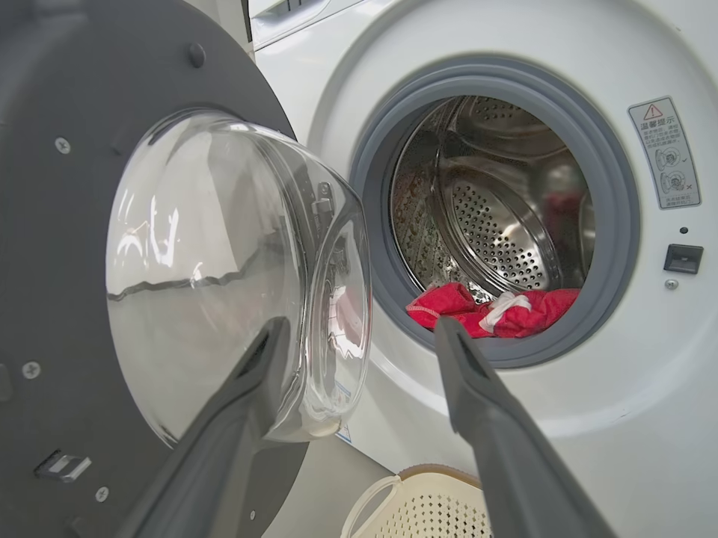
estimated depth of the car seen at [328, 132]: car not visible
camera-to-point at [532, 397] distance: 414 mm
the steel drum seen at [501, 223] z-depth: 762 mm
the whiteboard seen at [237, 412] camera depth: no whiteboard in view
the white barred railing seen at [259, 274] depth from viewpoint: can't see any white barred railing
the point at [92, 138] depth: 190 mm
